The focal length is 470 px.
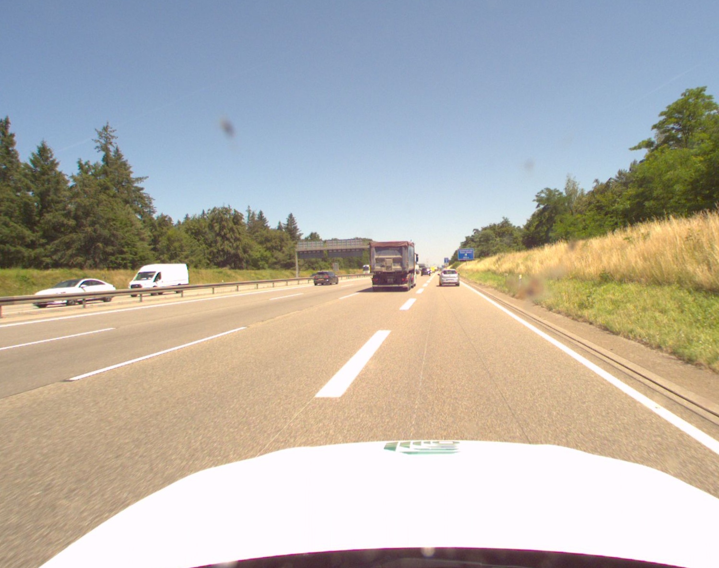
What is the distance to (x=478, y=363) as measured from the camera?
7.35 meters

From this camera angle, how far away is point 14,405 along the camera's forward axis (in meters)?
6.06

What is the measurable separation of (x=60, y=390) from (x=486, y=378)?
18.2 feet

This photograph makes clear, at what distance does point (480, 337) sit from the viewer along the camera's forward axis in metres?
10.1

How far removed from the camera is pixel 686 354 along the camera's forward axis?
653 cm

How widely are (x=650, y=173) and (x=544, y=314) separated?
26674 mm

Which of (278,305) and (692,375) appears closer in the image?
(692,375)

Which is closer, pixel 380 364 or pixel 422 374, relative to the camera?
pixel 422 374

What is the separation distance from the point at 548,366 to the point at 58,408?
6.33m

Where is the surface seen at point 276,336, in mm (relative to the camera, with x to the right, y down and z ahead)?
(-1834, 1179, 11218)

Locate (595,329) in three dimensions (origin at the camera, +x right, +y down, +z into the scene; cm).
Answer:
(541, 104, 1005)

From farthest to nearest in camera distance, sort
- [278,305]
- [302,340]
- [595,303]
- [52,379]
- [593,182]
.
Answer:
[593,182] → [278,305] → [595,303] → [302,340] → [52,379]

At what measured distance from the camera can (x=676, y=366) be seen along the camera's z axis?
20.8ft

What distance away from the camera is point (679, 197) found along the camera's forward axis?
29.3 m

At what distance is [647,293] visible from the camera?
11504mm

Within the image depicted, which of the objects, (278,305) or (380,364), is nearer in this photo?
(380,364)

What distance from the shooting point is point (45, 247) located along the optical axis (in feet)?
233

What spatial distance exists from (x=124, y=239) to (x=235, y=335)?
76296mm

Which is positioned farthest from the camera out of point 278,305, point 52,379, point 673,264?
point 278,305

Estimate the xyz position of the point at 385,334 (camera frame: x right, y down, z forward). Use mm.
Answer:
(702, 1181, 11228)

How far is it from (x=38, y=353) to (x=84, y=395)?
4.62m

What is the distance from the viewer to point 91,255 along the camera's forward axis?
244 ft

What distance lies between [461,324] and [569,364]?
5523 millimetres
